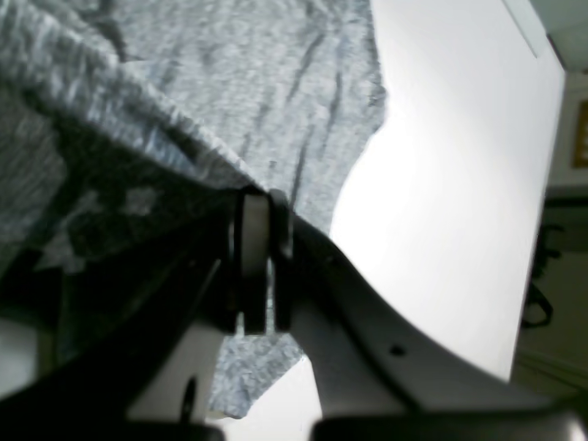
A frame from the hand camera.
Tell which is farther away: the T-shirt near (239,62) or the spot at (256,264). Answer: the T-shirt near (239,62)
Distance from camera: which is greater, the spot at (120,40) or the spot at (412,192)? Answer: the spot at (412,192)
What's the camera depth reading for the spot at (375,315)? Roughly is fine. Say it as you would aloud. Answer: seven centimetres
